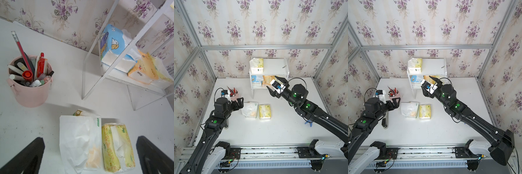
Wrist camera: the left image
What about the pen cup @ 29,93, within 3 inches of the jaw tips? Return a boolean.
false

